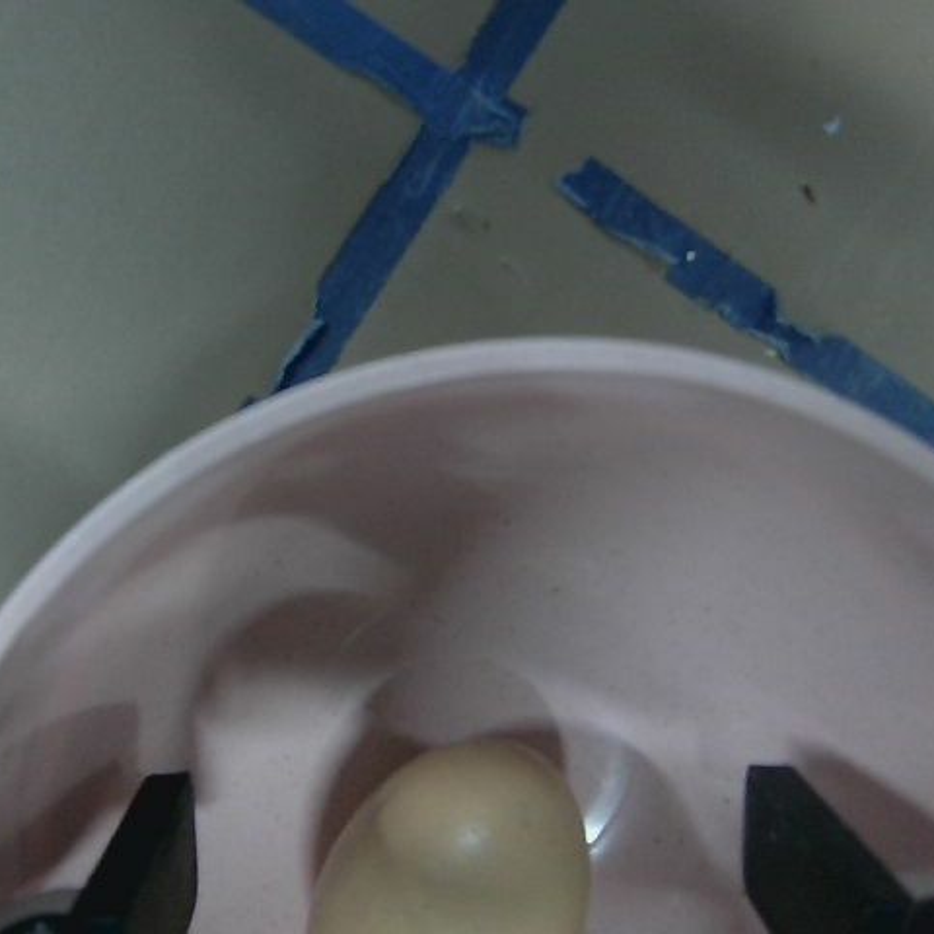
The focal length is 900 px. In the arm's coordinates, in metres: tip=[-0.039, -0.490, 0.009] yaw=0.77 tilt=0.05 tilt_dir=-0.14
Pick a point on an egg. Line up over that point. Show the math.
Egg: pixel (467, 845)
Spot straight below the gripper: (462, 793)
Error right in the image ≈ -0.002 m
Error up in the image ≈ 0.001 m
Image right, in the arm's axes = (cos(yaw), sin(yaw)) = (cos(0.77), sin(0.77)) = (0.718, 0.696)
Image up, in the arm's axes = (-sin(yaw), cos(yaw)) = (-0.696, 0.718)
Move = error right × image right + error up × image up = -0.002 × (0.718, 0.696) + 0.001 × (-0.696, 0.718) = (-0.002, -0.001) m
Goal = tip + move = (-0.039, -0.490) + (-0.002, -0.001) = (-0.041, -0.491) m
Length of the move = √((-0.002)² + (-0.001)²) = 0.002 m
Lined up before the move (within 0.02 m)? 0.002 < 0.02, so yes
